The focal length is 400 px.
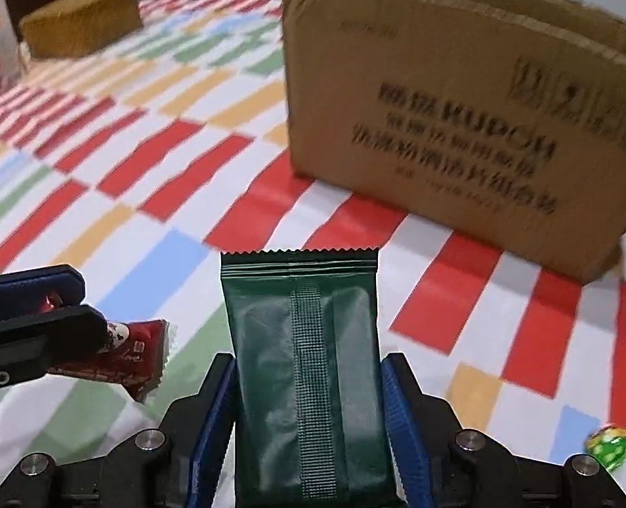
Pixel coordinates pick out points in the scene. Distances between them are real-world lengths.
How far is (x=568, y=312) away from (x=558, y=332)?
0.061 feet

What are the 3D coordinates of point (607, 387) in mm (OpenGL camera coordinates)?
(175, -79, -184)

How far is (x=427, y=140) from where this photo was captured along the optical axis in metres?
0.222

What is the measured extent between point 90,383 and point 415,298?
196 millimetres

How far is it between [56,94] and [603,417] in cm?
68.8

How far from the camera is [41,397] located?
191 mm

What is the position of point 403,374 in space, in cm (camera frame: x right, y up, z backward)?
(2.4, -3.2, -10.4)

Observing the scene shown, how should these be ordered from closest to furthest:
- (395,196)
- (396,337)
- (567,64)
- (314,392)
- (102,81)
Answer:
(314,392) < (567,64) < (396,337) < (395,196) < (102,81)

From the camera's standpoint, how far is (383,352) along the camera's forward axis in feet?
0.691

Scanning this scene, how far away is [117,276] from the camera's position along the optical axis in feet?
0.817

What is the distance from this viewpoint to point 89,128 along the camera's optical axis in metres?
0.382

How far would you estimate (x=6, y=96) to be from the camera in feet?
1.636

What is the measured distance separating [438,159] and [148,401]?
0.213 meters

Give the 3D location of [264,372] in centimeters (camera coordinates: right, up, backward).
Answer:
(-1.4, -3.4, -11.2)

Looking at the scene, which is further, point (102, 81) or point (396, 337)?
point (102, 81)

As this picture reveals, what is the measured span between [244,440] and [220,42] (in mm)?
560

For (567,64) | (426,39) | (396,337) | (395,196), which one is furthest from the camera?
(395,196)

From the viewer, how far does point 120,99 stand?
0.420 meters

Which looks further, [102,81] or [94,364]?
[102,81]

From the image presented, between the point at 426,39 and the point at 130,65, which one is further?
the point at 130,65

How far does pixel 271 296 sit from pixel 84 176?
0.291m

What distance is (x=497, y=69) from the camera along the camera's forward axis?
168 mm

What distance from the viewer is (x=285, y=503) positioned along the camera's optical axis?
0.096 metres
